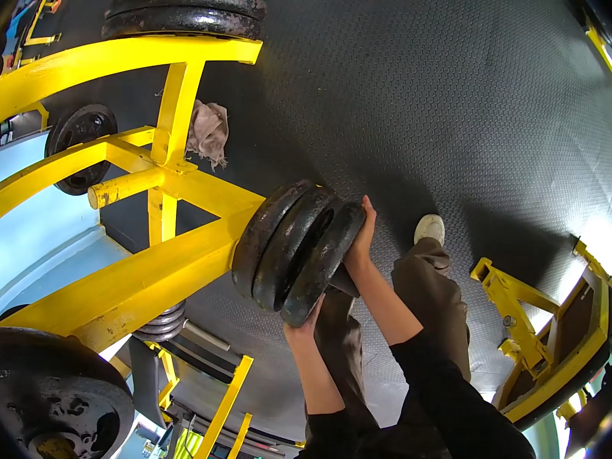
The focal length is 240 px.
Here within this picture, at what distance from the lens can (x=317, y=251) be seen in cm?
31.0

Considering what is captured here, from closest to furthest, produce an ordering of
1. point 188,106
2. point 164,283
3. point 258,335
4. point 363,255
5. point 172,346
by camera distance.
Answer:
point 164,283 → point 363,255 → point 188,106 → point 258,335 → point 172,346

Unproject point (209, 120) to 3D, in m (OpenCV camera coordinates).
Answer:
(-0.325, -0.365, 0.687)

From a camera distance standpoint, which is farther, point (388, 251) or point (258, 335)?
point (258, 335)

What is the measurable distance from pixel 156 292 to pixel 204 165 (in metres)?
0.670

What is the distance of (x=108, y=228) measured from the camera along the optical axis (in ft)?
3.936

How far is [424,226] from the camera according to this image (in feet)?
2.202

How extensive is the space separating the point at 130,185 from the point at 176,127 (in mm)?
170

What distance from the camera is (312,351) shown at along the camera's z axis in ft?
1.192

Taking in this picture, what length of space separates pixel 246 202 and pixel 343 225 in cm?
23.1

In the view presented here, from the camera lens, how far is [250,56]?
588 millimetres

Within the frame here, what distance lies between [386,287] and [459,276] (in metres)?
0.640

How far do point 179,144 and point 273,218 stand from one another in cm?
36.1

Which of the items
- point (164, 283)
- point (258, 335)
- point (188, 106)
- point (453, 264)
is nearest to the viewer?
point (164, 283)

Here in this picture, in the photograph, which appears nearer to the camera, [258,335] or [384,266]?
[384,266]

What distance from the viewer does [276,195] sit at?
35.2cm

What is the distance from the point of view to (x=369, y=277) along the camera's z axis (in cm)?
34.9

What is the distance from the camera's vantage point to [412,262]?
56.6 cm

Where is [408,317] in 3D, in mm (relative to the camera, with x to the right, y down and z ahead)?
(157, 135, 318)

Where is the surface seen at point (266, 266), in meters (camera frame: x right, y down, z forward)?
(-0.056, 0.052, 0.329)

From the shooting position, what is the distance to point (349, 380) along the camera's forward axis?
0.400m

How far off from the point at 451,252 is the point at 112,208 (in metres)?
1.991

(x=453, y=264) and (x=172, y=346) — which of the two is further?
(x=172, y=346)
